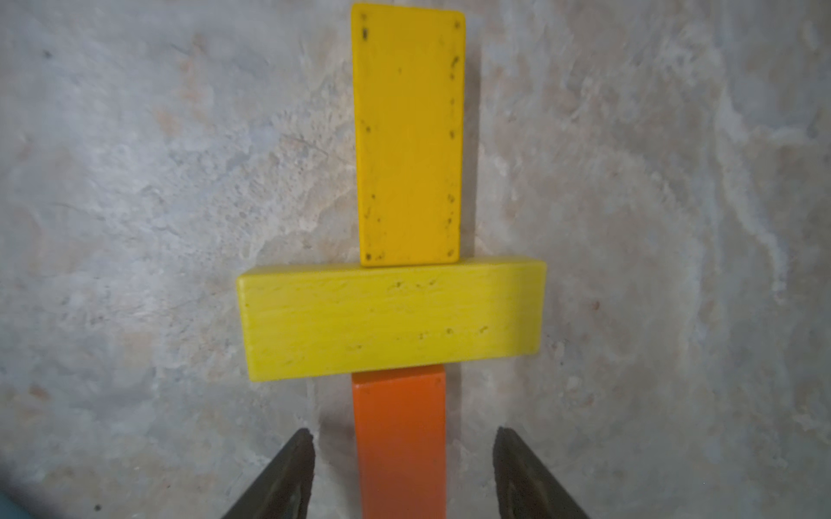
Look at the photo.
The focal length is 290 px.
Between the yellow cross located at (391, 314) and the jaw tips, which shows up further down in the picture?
The jaw tips.

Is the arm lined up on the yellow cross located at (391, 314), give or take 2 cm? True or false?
false

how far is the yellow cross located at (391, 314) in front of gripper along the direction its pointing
Roughly 0.8 cm.

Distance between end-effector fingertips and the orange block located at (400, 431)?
roughly 0.5 cm

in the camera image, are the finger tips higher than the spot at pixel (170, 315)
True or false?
False.

